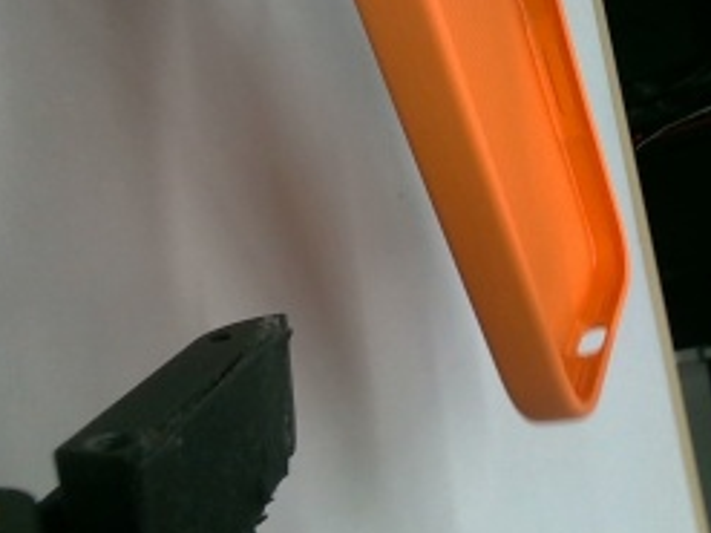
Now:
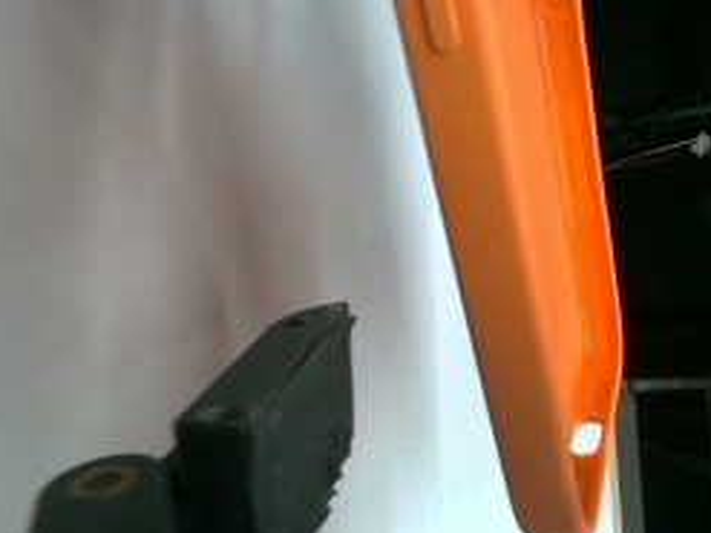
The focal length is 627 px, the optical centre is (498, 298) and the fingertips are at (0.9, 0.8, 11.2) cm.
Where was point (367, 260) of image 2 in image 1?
[395, 216]
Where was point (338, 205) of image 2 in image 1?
[359, 165]
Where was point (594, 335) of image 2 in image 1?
[599, 251]
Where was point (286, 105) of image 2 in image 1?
[295, 71]
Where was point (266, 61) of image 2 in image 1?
[270, 32]
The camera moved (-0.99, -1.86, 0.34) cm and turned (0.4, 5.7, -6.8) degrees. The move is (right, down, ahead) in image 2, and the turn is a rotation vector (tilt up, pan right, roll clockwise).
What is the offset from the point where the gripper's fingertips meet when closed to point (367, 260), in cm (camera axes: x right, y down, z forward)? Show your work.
Same point in image 1: (395, 216)
Lens distortion: small
Corrected for the turn = (395, 216) rotated by (-0.4, -5.7, 6.8) degrees = (340, 203)
Shift in y = 203 - 260 = -57 px
Pixels from centre = 203 - 298 = -95 px
Depth = (focal length * move down - pixels from centre * move ahead) / shift = (627 * (-1.86) - (-95) * 0.34) / (-57) = (-1166.22 - (-32.3)) / (-57) = -1133.92 / (-57) = 19.9 cm
Right of the camera = (x - centre x) * depth / focal length = (367 - 498) * 19.9 / 627 = -4.2 cm
Down from the camera = (y - centre y) * depth / focal length = (260 - 298) * 19.9 / 627 = -1.2 cm
From the fingertips = (right, down, depth) - fingertips = (-4.2, -1.2, 19.9) - (0.9, 0.8, 11.2) = (-5.1, -2.0, 8.7) cm
Between the fingers? no
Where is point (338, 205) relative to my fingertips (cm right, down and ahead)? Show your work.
Same point in image 1: (359, 165)
Lens distortion: small
Corrected for the turn = (359, 165) rotated by (-0.4, -5.7, 6.8) degrees = (309, 146)
Shift in y = 146 - 205 = -59 px
Pixels from centre = 146 - 298 = -152 px
Depth = (focal length * move down - pixels from centre * move ahead) / shift = (627 * (-1.86) - (-152) * 0.34) / (-59) = (-1166.22 - (-51.68)) / (-59) = -1114.54 / (-59) = 18.9 cm
Right of the camera = (x - centre x) * depth / focal length = (338 - 498) * 18.9 / 627 = -4.8 cm
Down from the camera = (y - centre y) * depth / focal length = (205 - 298) * 18.9 / 627 = -2.8 cm
From the fingertips = (right, down, depth) - fingertips = (-4.8, -2.8, 18.9) - (0.9, 0.8, 11.2) = (-5.7, -3.6, 7.7) cm
Between the fingers? no
